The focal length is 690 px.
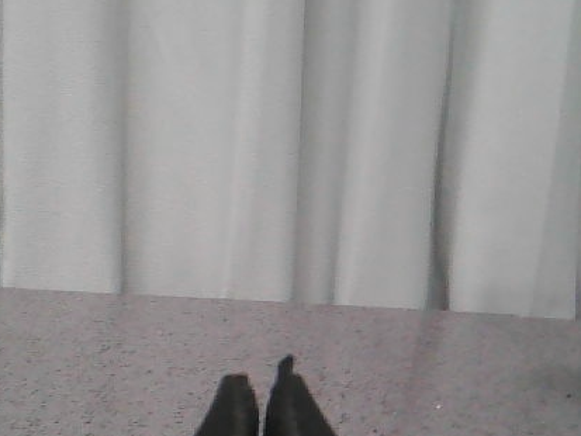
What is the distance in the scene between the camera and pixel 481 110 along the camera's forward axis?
63.9 cm

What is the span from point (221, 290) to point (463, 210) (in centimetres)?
24.0

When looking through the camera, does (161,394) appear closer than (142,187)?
Yes

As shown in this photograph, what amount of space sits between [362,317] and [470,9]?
29.2cm

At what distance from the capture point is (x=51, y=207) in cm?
59.1

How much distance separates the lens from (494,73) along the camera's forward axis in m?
0.630

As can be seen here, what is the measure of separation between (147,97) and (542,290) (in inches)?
16.38

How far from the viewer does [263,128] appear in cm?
59.2

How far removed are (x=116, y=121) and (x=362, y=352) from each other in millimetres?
286

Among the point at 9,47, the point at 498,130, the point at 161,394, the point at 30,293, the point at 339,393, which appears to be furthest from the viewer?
the point at 498,130

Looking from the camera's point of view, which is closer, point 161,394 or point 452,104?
point 161,394

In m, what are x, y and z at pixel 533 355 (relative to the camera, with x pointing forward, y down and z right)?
(0.585, 0.114, 0.201)

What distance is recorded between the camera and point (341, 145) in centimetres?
64.2

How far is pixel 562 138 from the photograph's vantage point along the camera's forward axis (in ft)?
2.111

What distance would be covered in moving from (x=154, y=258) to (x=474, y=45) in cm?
34.9

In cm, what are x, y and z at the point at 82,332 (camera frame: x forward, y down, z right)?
(52.5, 8.8, -15.9)

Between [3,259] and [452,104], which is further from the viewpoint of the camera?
[452,104]

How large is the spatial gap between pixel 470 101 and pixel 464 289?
178 millimetres

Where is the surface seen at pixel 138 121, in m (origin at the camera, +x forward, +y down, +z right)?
(0.616, -0.086, -0.136)

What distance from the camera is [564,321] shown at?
680 millimetres

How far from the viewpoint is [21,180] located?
582 mm

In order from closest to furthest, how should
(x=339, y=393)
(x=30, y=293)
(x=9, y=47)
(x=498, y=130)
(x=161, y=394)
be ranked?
(x=161, y=394) < (x=339, y=393) < (x=9, y=47) < (x=30, y=293) < (x=498, y=130)

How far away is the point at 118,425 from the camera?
0.401 meters
